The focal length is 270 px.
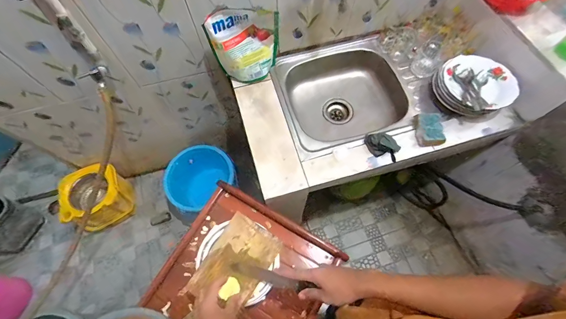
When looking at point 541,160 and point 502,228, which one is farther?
point 502,228

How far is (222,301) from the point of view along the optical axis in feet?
1.77

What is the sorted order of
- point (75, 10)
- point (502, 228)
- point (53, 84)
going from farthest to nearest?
point (502, 228), point (53, 84), point (75, 10)

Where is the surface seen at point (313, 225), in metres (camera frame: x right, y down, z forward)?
(0.154, 0.336, 1.394)

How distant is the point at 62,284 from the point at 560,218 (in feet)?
6.83

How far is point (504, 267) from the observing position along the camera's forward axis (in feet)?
4.44

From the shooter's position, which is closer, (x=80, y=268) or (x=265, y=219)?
(x=265, y=219)

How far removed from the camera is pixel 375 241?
1.39 m

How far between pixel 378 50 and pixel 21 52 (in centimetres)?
106.9

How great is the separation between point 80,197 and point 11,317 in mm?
625

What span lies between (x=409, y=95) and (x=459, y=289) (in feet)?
2.27

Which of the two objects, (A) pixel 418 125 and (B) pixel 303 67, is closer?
(A) pixel 418 125

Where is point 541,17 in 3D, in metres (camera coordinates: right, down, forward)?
(0.805, -0.443, 0.850)

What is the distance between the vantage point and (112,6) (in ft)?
2.19

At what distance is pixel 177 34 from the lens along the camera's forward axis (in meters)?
0.79

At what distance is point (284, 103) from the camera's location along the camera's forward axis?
34.91 inches

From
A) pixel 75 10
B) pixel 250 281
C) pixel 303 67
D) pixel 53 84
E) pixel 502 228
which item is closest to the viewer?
pixel 250 281

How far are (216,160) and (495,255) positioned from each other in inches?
57.24

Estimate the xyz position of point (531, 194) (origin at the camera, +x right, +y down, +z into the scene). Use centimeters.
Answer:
(84.6, 12.1, 92.8)

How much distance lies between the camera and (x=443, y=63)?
3.147ft

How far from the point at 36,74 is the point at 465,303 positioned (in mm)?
1136

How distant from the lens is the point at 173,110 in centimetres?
106.8

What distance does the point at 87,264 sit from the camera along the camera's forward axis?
4.502 ft
